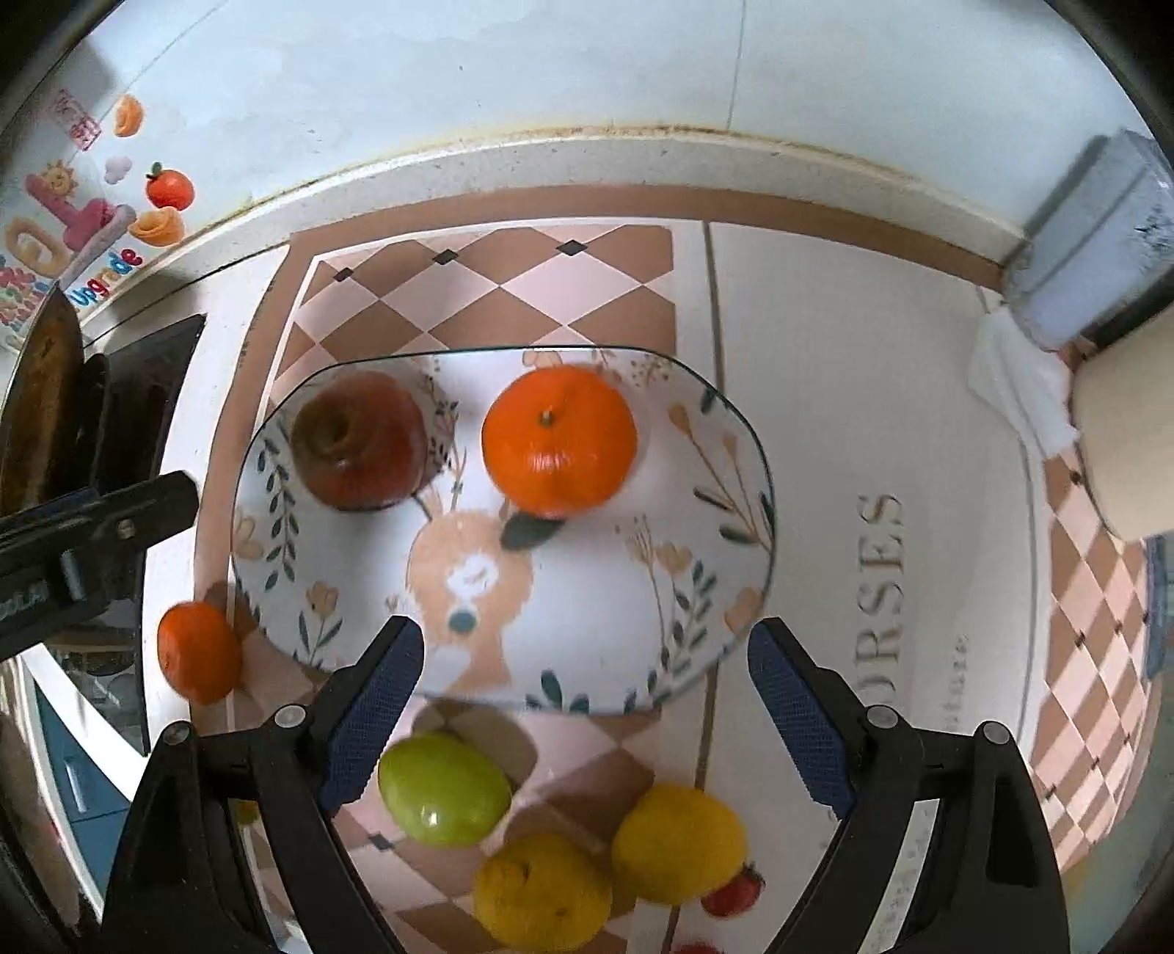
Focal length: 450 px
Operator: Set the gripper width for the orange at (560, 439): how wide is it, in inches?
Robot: Just about 2.4 inches.
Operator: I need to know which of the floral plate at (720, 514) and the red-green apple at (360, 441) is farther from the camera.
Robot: The floral plate is deeper.
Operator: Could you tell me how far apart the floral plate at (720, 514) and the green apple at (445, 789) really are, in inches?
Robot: It comes to 6.4 inches.
